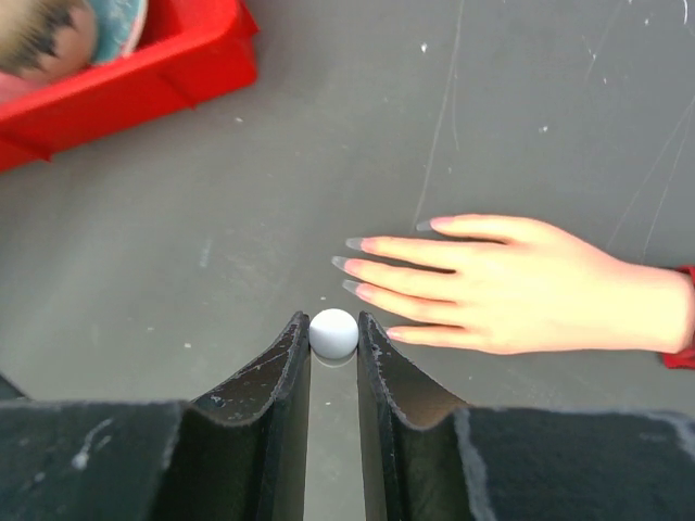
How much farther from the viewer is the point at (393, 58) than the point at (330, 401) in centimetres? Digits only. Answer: 4.5
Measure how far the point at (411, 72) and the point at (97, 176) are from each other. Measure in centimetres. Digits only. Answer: 28.4
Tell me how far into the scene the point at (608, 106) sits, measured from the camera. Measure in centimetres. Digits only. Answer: 29.5
